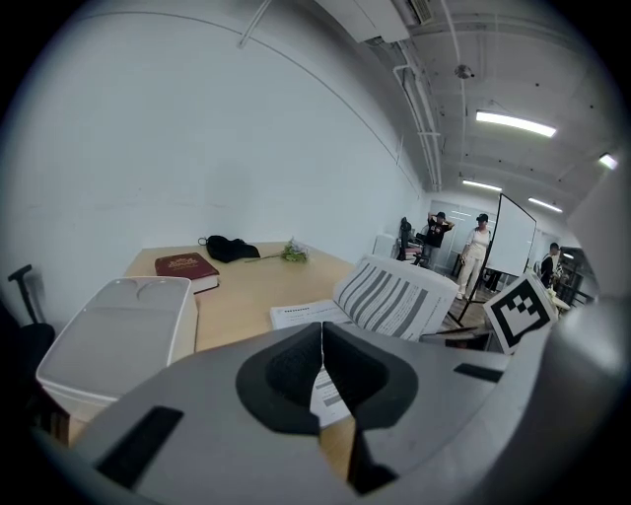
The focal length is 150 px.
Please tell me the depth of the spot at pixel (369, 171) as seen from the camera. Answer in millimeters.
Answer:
Roughly 1701 millimeters from the viewpoint.
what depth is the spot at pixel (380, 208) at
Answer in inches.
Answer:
85.5 inches from the camera.
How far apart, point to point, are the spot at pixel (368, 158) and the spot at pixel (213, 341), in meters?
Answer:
It comes to 2.091 meters.
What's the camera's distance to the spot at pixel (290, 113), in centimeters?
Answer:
82.4 centimeters, roughly.
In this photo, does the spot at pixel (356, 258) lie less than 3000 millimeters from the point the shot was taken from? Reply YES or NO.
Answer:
YES.
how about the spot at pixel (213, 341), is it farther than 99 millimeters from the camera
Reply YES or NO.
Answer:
YES.
